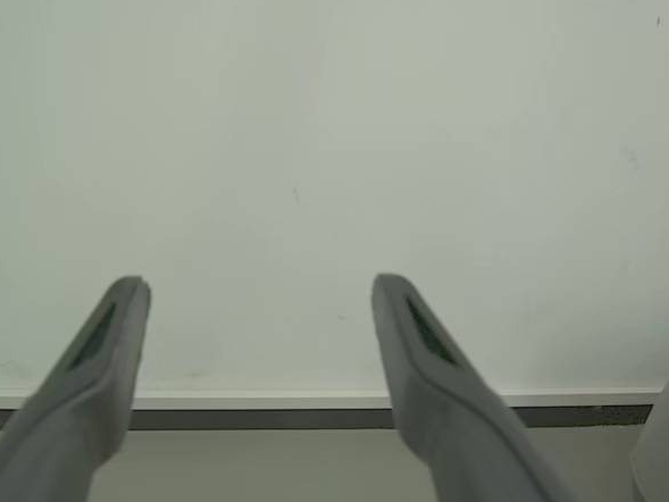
> How far away from the viewer does the spot at (272, 268) sit?
72.0 centimetres
> Quick check: how far is the spot at (139, 236) from the spot at (516, 371)?
58.4 centimetres
> The spot at (298, 473) is how far from the spot at (203, 385)?
17.8 centimetres
> For the log: distance between the spot at (396, 207) and the spot at (272, 268)?
17.7 centimetres
> Has the spot at (396, 207) got more than 40 centimetres of space between it and the camera?
Yep
